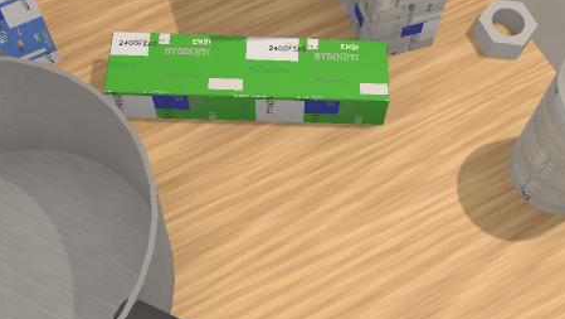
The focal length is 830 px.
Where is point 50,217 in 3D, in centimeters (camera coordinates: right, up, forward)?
(-14.9, -3.7, 55.3)

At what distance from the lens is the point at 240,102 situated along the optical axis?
0.562 meters

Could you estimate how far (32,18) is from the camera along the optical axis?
21.60 inches

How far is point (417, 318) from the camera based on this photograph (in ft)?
1.741

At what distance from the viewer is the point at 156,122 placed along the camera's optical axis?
58.6 cm

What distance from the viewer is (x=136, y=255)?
54.2cm

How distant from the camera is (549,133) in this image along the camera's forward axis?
48.9cm

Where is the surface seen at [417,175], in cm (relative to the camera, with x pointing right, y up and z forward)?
(9.3, -1.1, 57.1)

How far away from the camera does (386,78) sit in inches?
22.04

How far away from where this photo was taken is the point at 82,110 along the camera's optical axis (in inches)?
19.68

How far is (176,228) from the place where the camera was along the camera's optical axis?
554 mm
